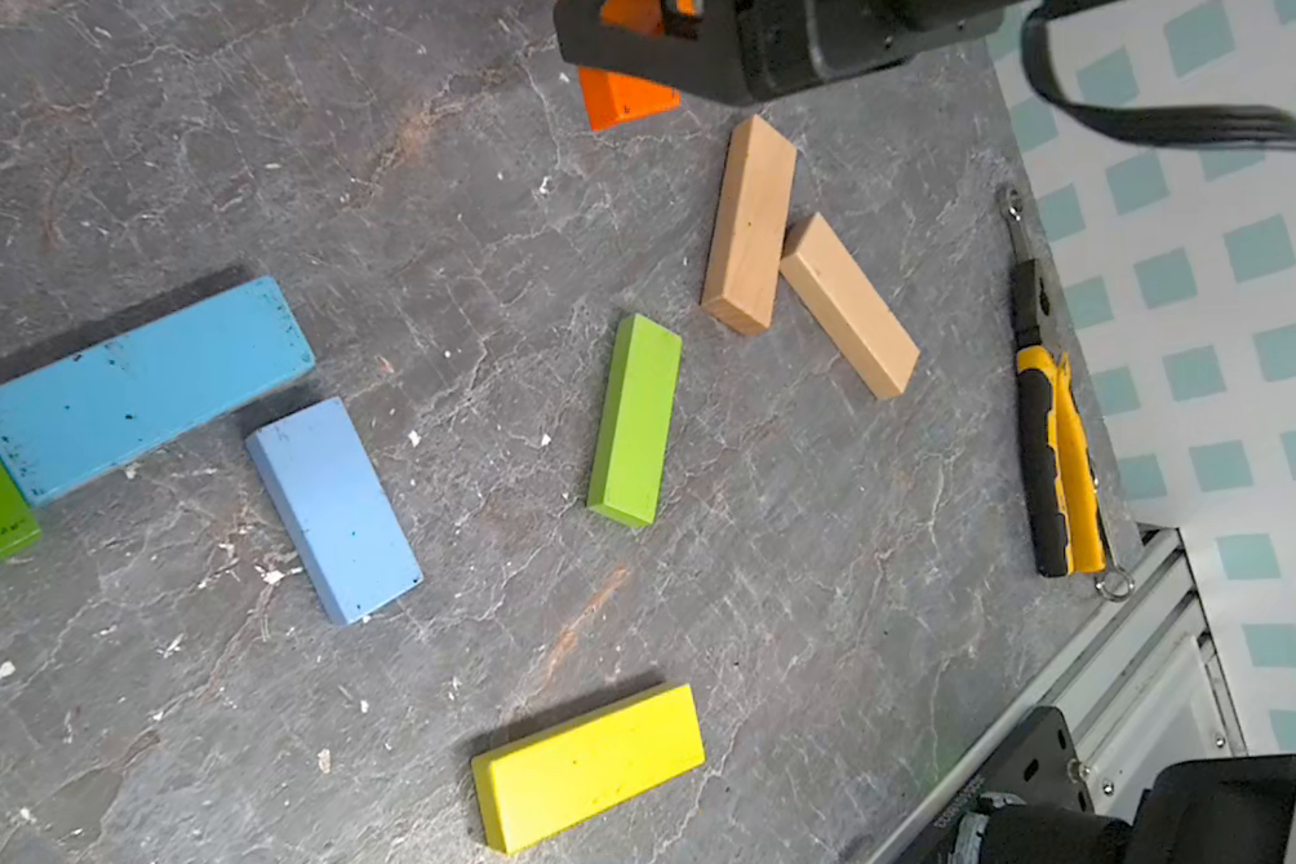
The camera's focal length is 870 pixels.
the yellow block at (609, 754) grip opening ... 3 cm
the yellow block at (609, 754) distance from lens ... 30 cm
